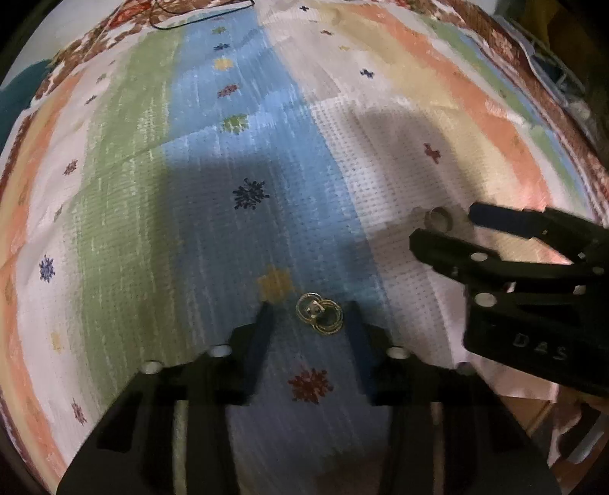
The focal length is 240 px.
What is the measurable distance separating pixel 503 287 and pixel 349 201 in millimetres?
99

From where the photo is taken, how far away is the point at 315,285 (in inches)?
4.96

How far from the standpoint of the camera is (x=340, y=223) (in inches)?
5.31

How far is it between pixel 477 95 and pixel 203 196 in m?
0.358

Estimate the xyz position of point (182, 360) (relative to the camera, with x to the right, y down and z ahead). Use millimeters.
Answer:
(-68, 61, 106)

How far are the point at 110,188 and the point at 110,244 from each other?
48 millimetres

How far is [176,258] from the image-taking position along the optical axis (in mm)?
123

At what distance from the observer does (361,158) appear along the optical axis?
147 mm

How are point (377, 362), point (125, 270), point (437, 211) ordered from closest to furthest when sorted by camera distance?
1. point (377, 362)
2. point (125, 270)
3. point (437, 211)

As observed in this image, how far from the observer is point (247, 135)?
0.484ft

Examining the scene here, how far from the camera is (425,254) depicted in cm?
10.6

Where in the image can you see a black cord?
(195, 21)

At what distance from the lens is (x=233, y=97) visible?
0.160 m

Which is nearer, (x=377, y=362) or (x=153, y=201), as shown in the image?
(x=377, y=362)

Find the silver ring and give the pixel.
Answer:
(438, 217)

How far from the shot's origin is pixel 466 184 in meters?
0.149

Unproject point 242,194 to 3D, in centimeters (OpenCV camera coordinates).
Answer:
(-3.7, -3.2, 13.7)

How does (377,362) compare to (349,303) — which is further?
(349,303)

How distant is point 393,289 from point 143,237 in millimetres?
156
